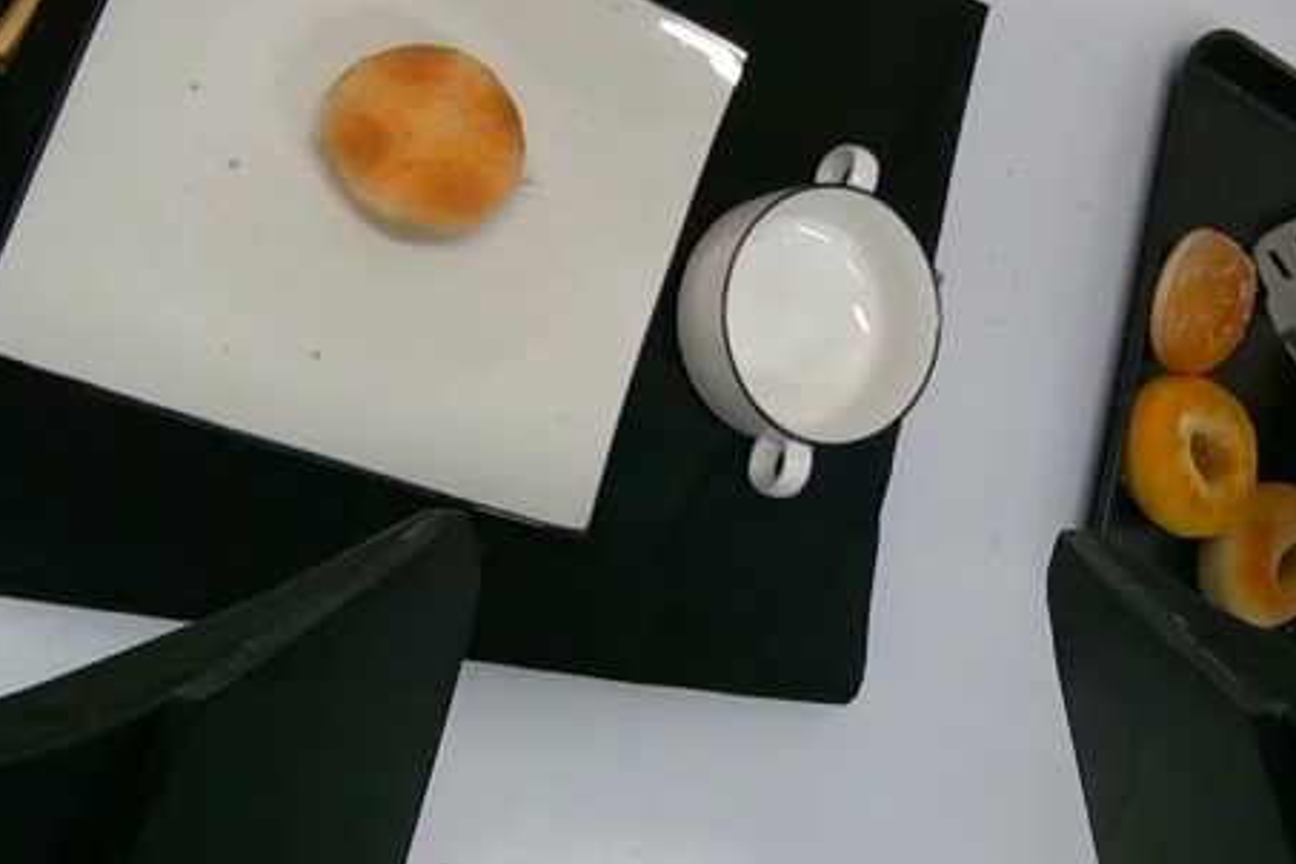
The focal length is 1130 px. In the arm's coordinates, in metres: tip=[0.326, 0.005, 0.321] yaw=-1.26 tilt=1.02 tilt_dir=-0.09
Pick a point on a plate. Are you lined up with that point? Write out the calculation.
Plate: pixel (201, 336)
Where the gripper would land if lowered straight down: (348, 473)
Error right in the picture: about -0.047 m
Error up in the picture: about 0.047 m
Picture right, in the arm's axes = (cos(yaw), sin(yaw)) = (cos(-1.26), sin(-1.26)) = (0.306, -0.952)
Picture up, in the arm's axes = (-sin(yaw), cos(yaw)) = (0.952, 0.306)
Move = error right * picture right + error up * picture up = -0.047 * (0.306, -0.952) + 0.047 * (0.952, 0.306) = (0.030, 0.059) m
Goal = tip + move = (0.326, 0.005) + (0.030, 0.059) = (0.356, 0.064) m
Length of the move = sqrt(0.030^2 + 0.059^2) = 0.066 m
Lined up (within 0.02 m)? 0.066 >= 0.02, so no
